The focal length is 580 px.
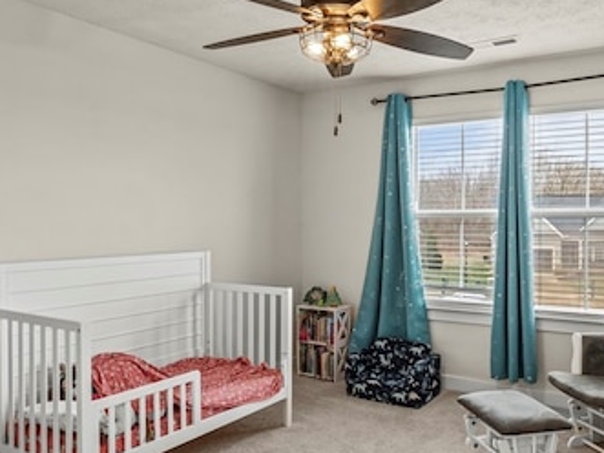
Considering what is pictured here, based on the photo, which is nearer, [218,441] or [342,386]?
[218,441]

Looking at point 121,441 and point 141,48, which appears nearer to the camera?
point 121,441

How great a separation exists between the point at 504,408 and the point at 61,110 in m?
2.84

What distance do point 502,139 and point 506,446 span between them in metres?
2.11

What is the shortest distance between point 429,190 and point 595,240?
50.8 inches

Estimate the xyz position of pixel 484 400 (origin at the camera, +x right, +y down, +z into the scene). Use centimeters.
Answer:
(94, 89, 288)

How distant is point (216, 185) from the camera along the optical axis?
4.34m

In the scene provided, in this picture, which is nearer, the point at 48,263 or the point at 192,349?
the point at 48,263

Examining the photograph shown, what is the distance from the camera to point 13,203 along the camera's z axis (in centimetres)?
318

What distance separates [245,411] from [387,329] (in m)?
1.51

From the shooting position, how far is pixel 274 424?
366 cm

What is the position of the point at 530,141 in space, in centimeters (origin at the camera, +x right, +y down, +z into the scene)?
(161, -60, 389)

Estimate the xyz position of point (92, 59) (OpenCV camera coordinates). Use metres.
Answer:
(-1.19, -0.96, 3.52)

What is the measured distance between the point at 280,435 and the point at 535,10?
2.79 meters

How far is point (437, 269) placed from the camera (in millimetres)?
4436

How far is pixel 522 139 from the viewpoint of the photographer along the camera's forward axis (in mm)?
3802

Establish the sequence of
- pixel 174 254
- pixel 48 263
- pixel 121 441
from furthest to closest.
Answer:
pixel 174 254, pixel 48 263, pixel 121 441

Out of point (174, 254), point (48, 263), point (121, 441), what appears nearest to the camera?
point (121, 441)

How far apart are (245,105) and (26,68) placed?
167 cm

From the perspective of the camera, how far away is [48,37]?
3307 millimetres

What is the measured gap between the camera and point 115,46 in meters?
3.64

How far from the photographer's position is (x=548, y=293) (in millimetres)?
3863

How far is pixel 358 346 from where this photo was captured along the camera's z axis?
452 cm
